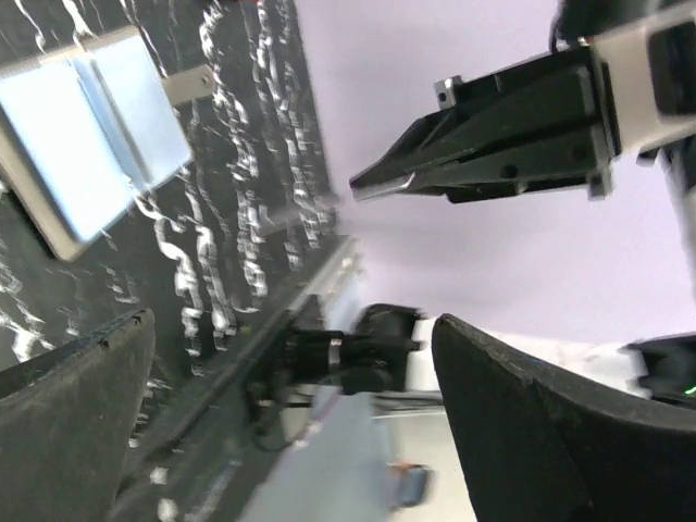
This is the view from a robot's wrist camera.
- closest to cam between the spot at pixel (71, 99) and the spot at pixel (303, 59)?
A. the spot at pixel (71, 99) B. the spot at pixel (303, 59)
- A.
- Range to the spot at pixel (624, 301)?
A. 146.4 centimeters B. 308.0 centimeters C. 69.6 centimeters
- C.
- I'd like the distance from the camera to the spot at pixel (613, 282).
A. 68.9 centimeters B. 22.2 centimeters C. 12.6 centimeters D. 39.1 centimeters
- A.
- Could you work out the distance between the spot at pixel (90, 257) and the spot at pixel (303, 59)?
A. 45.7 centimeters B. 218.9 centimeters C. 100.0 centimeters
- A.
